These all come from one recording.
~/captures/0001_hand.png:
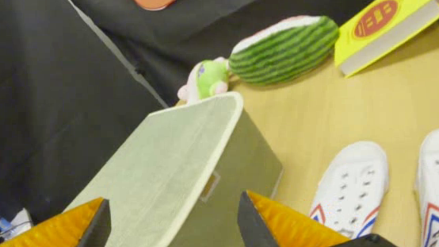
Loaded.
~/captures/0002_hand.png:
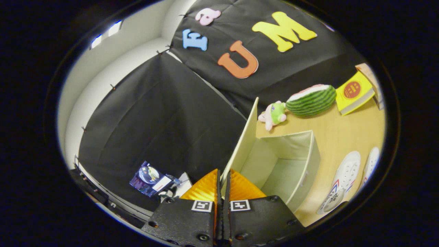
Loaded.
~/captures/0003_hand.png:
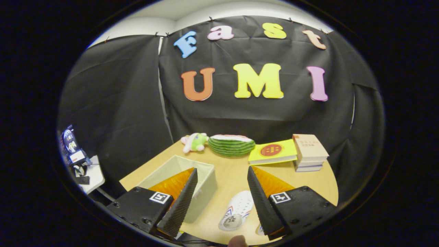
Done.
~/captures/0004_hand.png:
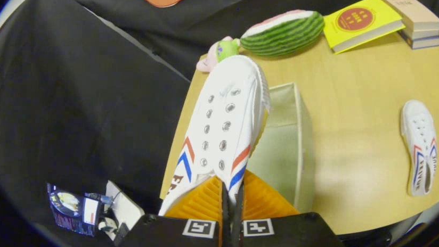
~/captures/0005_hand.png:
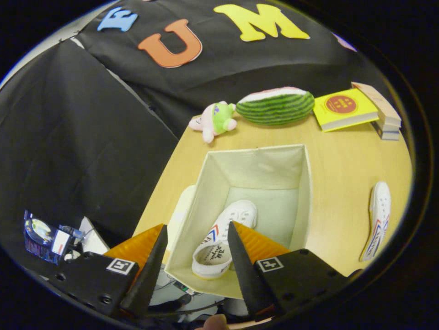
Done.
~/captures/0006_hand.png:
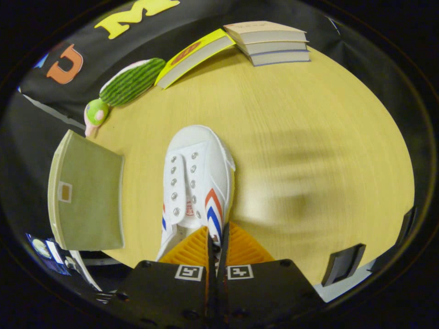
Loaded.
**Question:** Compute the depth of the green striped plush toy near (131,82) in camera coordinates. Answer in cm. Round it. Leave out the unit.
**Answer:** 35

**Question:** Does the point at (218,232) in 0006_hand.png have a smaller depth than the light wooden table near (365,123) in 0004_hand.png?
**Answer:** Yes.

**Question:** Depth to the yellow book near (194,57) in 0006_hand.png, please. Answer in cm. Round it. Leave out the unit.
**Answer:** 28

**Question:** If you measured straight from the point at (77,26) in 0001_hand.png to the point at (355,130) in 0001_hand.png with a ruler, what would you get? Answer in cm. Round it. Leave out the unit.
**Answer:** 111

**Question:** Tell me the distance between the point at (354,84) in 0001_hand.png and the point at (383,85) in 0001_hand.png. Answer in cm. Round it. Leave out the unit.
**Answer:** 7

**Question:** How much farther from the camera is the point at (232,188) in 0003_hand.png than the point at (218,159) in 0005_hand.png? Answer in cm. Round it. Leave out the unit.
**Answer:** 12

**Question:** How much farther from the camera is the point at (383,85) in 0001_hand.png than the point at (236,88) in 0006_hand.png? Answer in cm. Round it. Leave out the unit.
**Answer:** 14

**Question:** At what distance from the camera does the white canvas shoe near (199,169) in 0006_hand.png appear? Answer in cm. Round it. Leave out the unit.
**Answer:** 15

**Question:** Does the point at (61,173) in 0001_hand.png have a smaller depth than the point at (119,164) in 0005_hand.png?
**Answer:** No.

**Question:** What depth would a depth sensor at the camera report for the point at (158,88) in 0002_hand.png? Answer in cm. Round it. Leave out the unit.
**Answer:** 83

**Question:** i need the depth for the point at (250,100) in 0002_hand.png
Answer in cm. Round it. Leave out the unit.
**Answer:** 89

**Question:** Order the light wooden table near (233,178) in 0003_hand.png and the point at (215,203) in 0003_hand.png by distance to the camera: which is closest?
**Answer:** point at (215,203) in 0003_hand.png

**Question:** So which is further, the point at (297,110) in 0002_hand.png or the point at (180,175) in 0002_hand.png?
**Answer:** point at (180,175) in 0002_hand.png

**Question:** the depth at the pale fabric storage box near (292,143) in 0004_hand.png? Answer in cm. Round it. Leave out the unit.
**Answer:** 38

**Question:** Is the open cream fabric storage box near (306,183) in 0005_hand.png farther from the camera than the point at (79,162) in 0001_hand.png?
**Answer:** No.

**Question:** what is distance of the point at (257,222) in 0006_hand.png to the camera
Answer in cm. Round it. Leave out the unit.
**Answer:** 17

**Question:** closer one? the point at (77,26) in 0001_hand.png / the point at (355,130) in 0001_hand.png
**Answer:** point at (355,130) in 0001_hand.png

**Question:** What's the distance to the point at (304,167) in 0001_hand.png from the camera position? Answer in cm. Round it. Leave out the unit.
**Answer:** 41

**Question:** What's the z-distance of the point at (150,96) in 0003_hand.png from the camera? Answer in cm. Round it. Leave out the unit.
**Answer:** 82

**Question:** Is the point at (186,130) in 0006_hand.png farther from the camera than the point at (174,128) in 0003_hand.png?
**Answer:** No.

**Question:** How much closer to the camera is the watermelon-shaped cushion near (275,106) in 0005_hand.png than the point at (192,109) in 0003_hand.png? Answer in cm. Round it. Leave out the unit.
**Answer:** 48

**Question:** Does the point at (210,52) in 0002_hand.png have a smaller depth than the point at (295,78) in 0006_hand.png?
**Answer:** No.

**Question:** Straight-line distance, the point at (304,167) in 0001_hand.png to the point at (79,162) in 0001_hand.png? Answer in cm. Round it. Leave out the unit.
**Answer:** 93

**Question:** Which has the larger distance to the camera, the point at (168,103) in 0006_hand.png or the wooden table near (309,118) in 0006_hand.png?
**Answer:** point at (168,103) in 0006_hand.png

